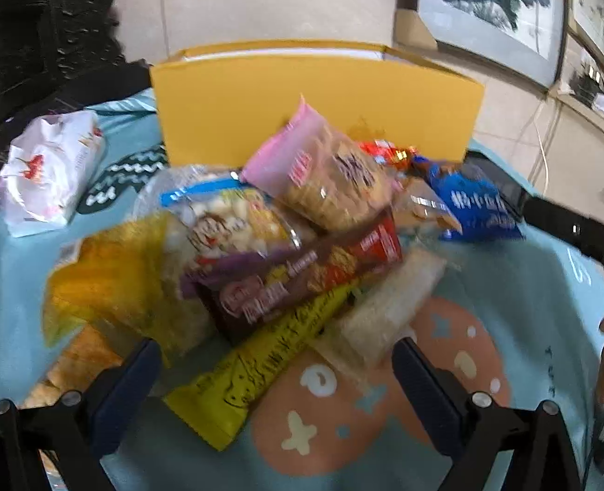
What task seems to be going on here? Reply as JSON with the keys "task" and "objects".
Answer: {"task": "picking up packaged snacks from a pile, possibly to put them in a box", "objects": ["packaged snacks", "box"]}
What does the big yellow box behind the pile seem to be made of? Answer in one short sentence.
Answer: It seems to be made of cardboard.
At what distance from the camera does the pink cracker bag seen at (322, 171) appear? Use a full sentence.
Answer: The range from the camera to the pink cracker bag seen at (322, 171) is 17 cm.
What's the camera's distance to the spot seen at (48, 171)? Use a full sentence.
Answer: The distance from the camera to the spot seen at (48, 171) is 20 cm.
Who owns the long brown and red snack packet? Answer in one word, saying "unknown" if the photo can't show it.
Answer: Unknown
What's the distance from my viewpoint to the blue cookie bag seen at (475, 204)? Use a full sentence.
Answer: The camera sees the blue cookie bag seen at (475, 204) at a depth of 22 cm.
